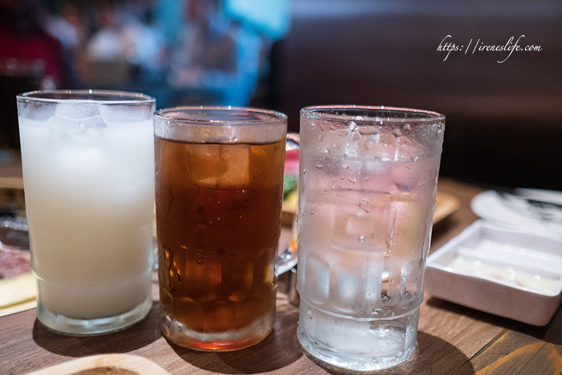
The object referred to as the glass base seen at (358,338) is roughly 2.6 inches long.
The true length of the glass of iced tea seen at (217,222), not its pixel size, is 5.3 inches.
The span of the glass of iced tea seen at (217,222) from edge to edge is 2.7 inches.
The range from the camera to the glass base seen at (358,338) is 13.8 inches.
Measured along its longest side, the glass rim seen at (371,118) is about 3.1 inches.
